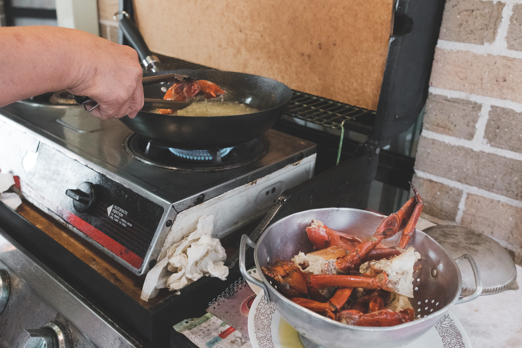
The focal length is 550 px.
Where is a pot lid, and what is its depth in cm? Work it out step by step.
Pixel: (482, 255)
Edge pixels: (434, 225), (517, 288)
Size in the image = √((517 - 434)² + (288 - 225)²) = 104 px
Real size ≈ 16.6 cm
Depth = focal length · real size / size in the image = 550 · 16.6 / 104 = 87.8 cm
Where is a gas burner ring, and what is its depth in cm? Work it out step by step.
Pixel: (189, 165)
Edge pixels: (125, 150), (264, 154)
Size in the image = √((264 - 125)² + (154 - 150)²) = 139 px
Real size ≈ 23.3 cm
Depth = focal length · real size / size in the image = 550 · 23.3 / 139 = 92.2 cm
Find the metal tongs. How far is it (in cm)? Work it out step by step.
Pixel: (147, 101)
Edge pixels: (77, 103), (194, 98)
Size in the image = √((194 - 77)² + (103 - 98)²) = 117 px
Real size ≈ 18.1 cm
Depth = focal length · real size / size in the image = 550 · 18.1 / 117 = 85.1 cm
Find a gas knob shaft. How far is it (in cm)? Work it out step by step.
Pixel: (82, 196)
Edge pixels: (78, 212), (87, 181)
Size in the image = √((87 - 78)² + (212 - 181)²) = 32 px
Real size ≈ 4.9 cm
Depth = focal length · real size / size in the image = 550 · 4.9 / 32 = 84.2 cm
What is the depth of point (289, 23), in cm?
117.7
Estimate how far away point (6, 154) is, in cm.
102.5
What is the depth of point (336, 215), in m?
0.784
